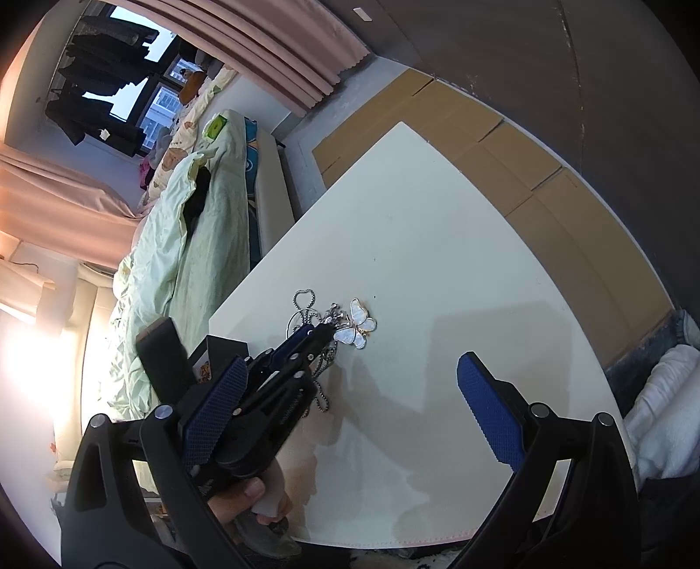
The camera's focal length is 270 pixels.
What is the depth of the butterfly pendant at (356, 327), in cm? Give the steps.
Real span: about 3.5 cm
Opposite edges: (348, 344), (366, 309)
Apparent span = sqrt((366 - 348)^2 + (344 - 309)^2) = 39 px
Distance from the camera = focal length * real span / apparent span = 270 * 3.5 / 39 = 24.2 cm
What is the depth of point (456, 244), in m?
0.190
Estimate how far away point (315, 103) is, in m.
1.383
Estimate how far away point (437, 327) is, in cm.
18.4
